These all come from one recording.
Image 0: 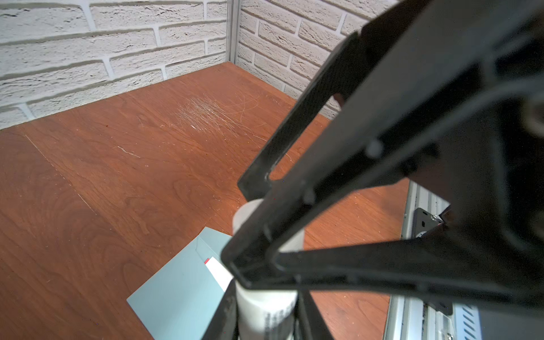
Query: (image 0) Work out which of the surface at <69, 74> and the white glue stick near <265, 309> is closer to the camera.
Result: Of the surface at <69, 74> and the white glue stick near <265, 309>, the camera is closer to the white glue stick near <265, 309>.
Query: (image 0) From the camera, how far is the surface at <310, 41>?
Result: Relative to the camera, the surface at <310, 41> sits at a depth of 578 mm.
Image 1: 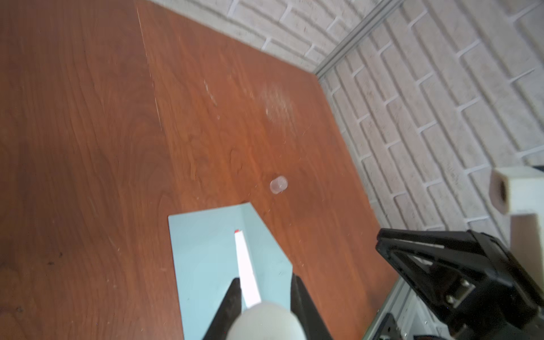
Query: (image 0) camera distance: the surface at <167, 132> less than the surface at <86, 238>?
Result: no
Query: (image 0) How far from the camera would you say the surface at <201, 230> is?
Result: Along the camera's viewing axis, the surface at <201, 230> is 315 mm out.
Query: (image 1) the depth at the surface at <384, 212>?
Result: The surface at <384, 212> has a depth from the camera of 660 mm.
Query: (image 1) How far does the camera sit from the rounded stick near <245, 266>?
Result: The rounded stick near <245, 266> has a depth from the camera of 292 mm.
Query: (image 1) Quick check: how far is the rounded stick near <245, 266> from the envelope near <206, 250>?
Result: The vector from the rounded stick near <245, 266> to the envelope near <206, 250> has a length of 67 mm.
